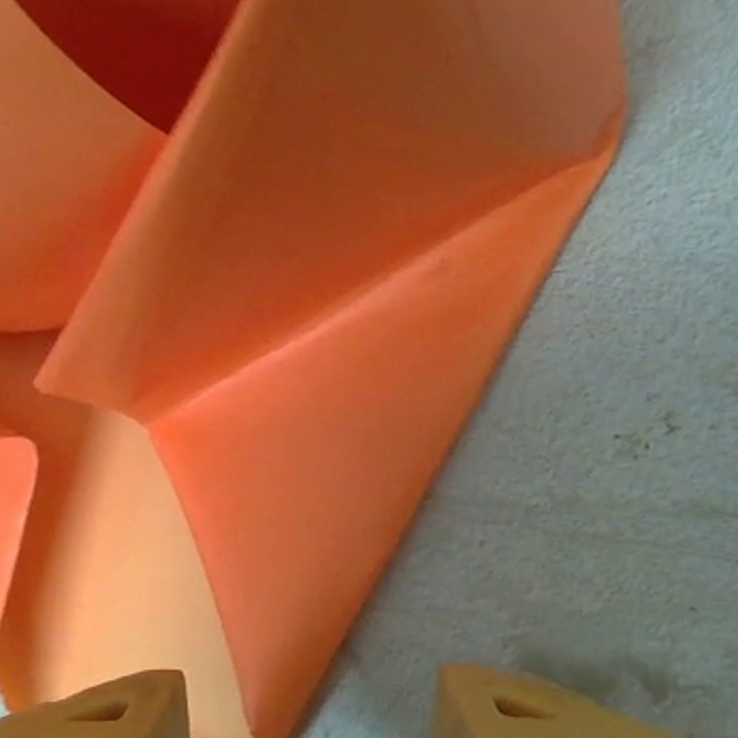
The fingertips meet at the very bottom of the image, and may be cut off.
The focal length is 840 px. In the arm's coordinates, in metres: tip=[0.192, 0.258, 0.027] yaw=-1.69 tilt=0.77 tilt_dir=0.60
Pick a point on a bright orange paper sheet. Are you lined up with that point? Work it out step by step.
Bright orange paper sheet: at (146, 378)
Going straight down, the gripper lands at: (375, 681)
Gap right in the image ≈ -0.023 m
Gap up in the image ≈ 0.039 m
Image right, in the arm's axes = (cos(yaw), sin(yaw)) = (cos(-1.69), sin(-1.69)) = (-0.119, -0.993)
Image up, in the arm's axes = (-sin(yaw), cos(yaw)) = (0.993, -0.119)
Move = gap right · image right + gap up · image up = -0.023 · (-0.119, -0.993) + 0.039 · (0.993, -0.119) = (0.041, 0.018) m
Target = tip + move = (0.192, 0.258) + (0.041, 0.018) = (0.233, 0.276) m
Distance to move = √(0.041² + 0.018²) = 0.045 m
Lined up (within 0.02 m)? 0.045 ≥ 0.02, so no
